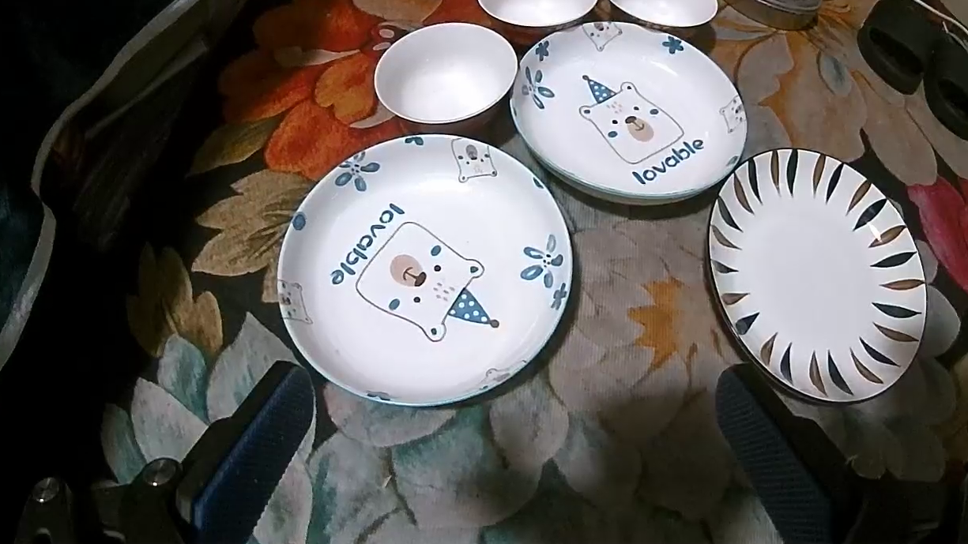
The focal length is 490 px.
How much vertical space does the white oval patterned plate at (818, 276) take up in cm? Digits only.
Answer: 2.3
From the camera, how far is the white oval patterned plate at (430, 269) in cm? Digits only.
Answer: 31.8
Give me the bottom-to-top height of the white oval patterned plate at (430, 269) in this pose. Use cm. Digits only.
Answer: 2.9
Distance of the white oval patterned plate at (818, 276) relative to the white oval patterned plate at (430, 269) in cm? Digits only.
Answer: 28.5
